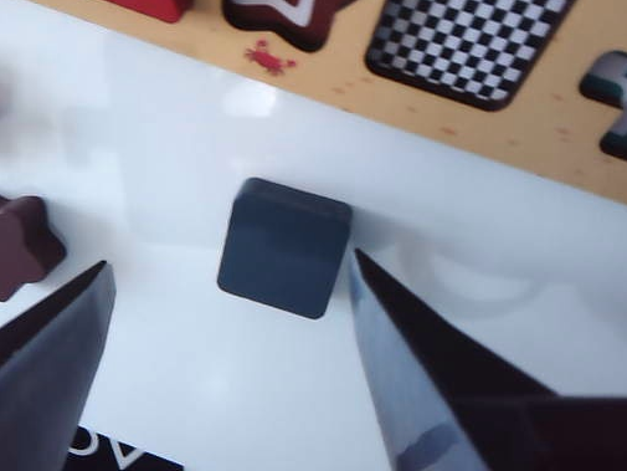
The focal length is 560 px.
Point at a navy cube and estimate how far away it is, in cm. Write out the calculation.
Pixel: (287, 237)
Edges: (266, 303), (300, 190)
Apparent span = √((300 − 266)² + (303 − 190)²) = 118 px
Actual span ≈ 3.4 cm
Depth = focal length × actual span / apparent span = 560 × 3.4 / 118 = 16.1 cm
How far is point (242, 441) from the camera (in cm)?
20.2
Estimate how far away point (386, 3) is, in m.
0.124
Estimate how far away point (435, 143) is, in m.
0.147
